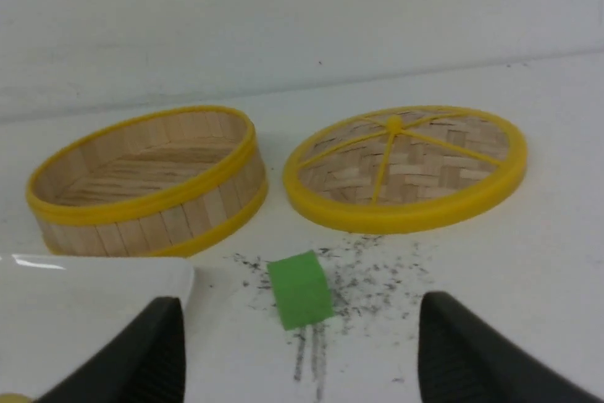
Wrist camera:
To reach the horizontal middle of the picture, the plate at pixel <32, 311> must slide right.
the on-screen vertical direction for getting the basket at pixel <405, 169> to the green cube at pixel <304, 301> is down
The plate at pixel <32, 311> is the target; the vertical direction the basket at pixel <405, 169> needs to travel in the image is down.
